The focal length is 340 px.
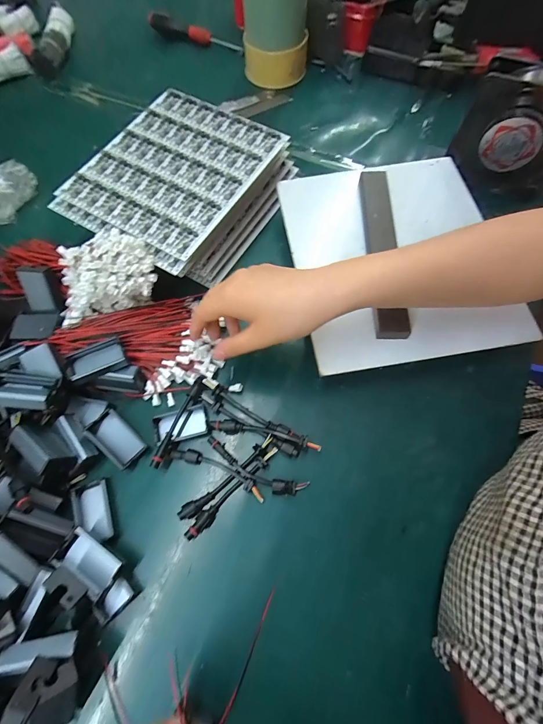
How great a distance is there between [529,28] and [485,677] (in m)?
0.86

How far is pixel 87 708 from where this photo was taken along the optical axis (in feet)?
0.85

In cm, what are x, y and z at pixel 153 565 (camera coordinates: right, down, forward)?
(-10.3, 17.8, 29.4)

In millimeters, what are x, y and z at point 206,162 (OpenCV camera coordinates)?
(-72, -221, 373)

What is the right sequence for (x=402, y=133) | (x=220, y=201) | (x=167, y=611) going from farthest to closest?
(x=402, y=133)
(x=220, y=201)
(x=167, y=611)

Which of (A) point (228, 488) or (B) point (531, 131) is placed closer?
(A) point (228, 488)

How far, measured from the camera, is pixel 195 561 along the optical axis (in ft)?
0.95

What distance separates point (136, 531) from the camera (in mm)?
306

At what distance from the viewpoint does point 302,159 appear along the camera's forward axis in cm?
47.0

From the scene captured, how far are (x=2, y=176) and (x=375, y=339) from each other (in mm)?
474

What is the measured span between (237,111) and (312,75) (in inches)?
5.65

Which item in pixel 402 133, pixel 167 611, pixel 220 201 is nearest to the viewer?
pixel 167 611

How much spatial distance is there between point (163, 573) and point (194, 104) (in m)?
0.51

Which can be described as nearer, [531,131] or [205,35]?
[531,131]

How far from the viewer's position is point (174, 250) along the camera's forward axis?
1.083 feet

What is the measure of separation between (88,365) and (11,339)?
0.344 ft

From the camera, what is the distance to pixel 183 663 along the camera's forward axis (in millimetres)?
259

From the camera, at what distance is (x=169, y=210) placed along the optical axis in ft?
1.14

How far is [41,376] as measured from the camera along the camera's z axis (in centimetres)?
31.9

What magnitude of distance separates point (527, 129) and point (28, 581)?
0.64m

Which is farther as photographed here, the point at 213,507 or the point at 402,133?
the point at 402,133

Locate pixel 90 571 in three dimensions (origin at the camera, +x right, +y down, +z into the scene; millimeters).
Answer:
(-150, 173, 278)

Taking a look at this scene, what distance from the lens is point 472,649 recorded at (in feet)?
0.62
